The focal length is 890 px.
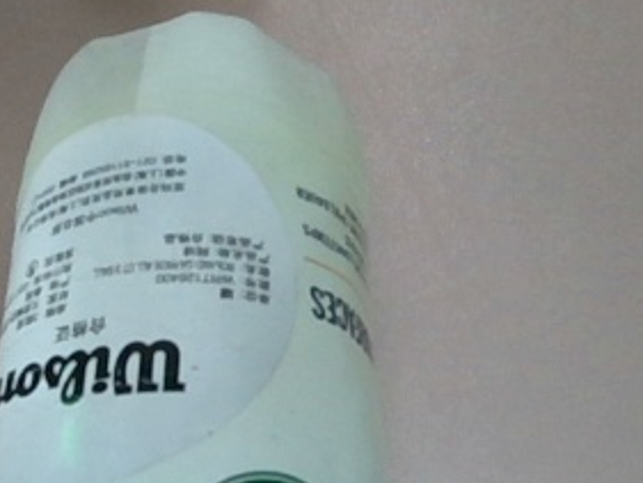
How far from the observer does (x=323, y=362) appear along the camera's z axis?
0.148 meters

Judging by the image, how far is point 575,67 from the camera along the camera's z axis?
0.928ft

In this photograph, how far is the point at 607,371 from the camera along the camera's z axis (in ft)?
1.174

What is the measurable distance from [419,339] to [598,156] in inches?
3.70

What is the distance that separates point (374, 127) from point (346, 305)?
140 mm

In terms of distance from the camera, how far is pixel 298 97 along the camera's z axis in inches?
7.00

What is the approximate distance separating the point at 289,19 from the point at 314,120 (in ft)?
0.323

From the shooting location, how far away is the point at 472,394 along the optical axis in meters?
0.360

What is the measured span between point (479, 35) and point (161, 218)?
15.6 centimetres

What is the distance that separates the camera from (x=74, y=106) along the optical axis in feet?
0.561

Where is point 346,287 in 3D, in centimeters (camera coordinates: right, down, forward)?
(0.4, 0.8, 16.1)

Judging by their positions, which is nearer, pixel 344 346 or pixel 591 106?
pixel 344 346

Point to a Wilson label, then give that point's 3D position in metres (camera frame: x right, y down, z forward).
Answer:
(122, 287), at (-0.033, 0.008, 0.145)

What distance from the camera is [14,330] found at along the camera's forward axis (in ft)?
0.502

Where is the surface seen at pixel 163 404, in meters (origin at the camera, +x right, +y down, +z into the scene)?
(-0.024, 0.025, 0.135)

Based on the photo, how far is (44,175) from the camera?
0.166 metres

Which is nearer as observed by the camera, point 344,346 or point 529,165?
point 344,346

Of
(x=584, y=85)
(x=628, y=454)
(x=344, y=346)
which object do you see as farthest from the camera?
(x=628, y=454)
